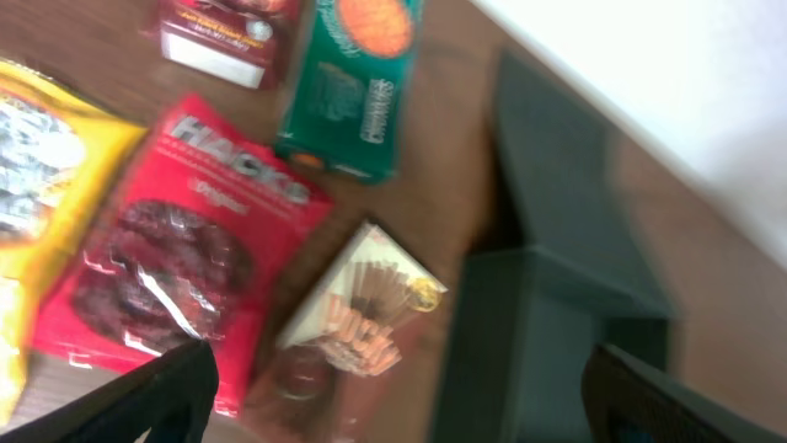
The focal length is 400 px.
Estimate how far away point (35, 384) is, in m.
0.202
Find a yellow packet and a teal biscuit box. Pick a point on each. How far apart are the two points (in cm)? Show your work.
Yellow packet: pixel (67, 142), depth ~ 20.4 cm
Teal biscuit box: pixel (337, 131), depth ~ 26.0 cm
Gap across the image ~ 13.3 cm
Depth gap = 26.0 - 20.4 = 5.6 cm
Distance = sqrt(gap across the image**2 + depth gap**2) = sqrt(13.3**2 + 5.6**2) = 14.4 cm
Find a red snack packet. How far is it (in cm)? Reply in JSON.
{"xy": [214, 217], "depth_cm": 22.5}
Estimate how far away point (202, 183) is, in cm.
22.6
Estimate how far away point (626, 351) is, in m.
0.387
